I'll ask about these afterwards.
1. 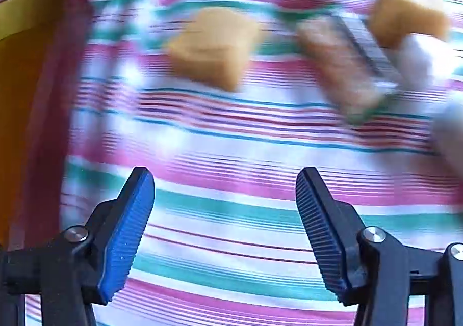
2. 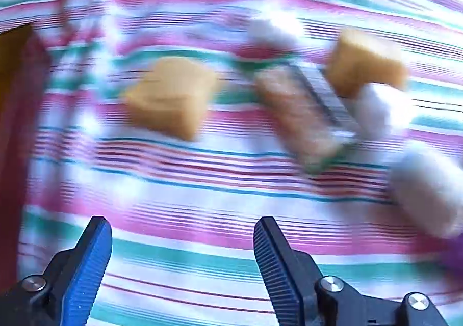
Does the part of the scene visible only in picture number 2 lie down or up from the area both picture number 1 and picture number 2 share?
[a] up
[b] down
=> a
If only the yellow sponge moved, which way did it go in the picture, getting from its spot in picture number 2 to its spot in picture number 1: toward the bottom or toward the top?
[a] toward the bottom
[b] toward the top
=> b
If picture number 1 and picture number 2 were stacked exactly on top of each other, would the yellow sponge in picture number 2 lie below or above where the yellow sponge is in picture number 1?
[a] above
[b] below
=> b
